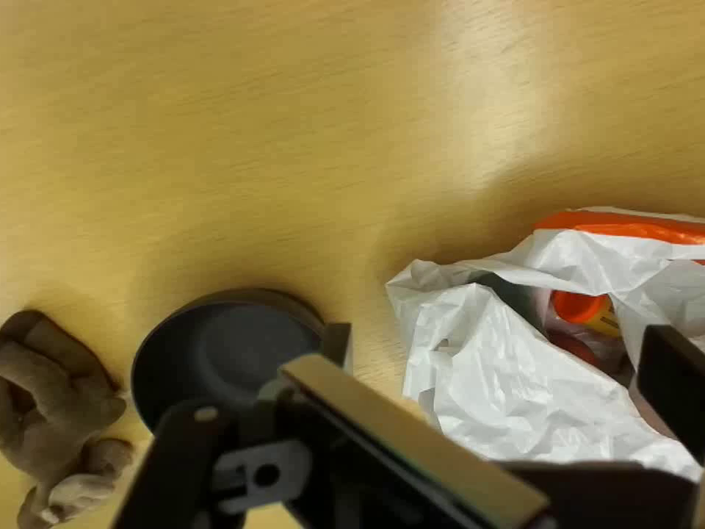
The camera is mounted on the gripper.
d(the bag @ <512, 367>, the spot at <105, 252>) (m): 0.35
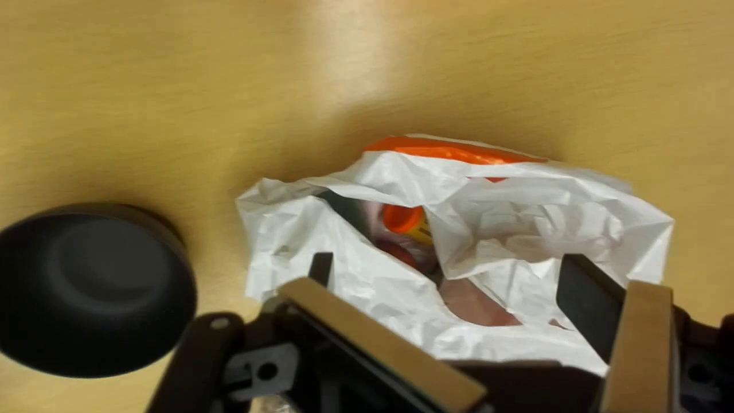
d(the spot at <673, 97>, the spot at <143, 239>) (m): 0.59
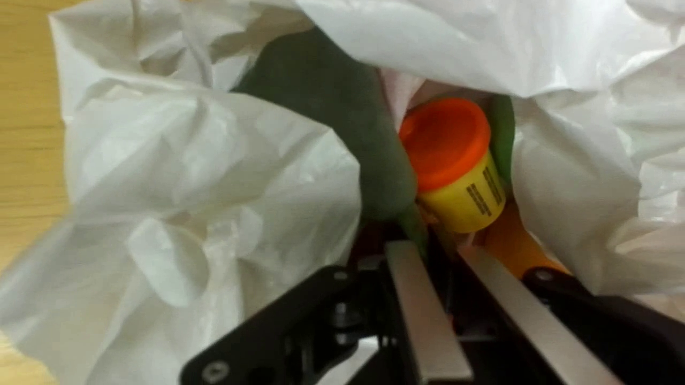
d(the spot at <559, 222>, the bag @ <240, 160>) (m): 0.11
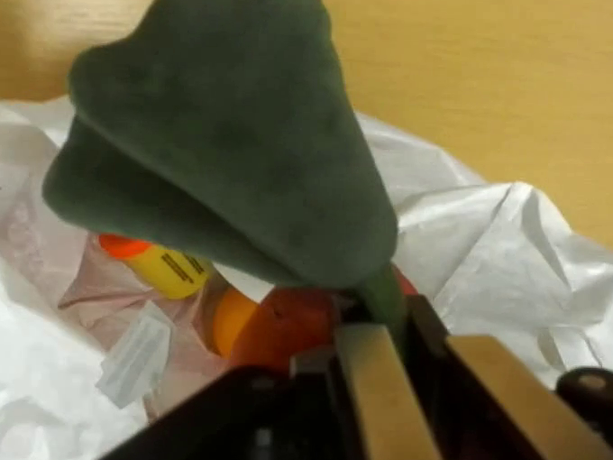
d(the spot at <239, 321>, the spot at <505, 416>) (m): 0.29
